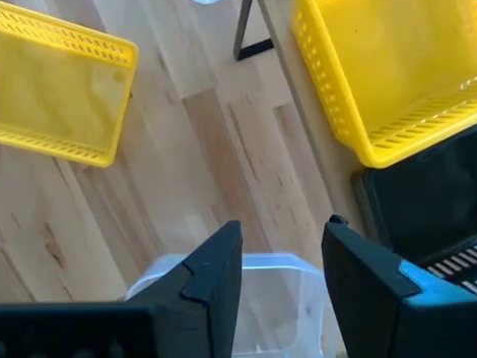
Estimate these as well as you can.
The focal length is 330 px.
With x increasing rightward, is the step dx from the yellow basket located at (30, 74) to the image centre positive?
Yes
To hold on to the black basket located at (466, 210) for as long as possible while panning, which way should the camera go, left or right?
Right
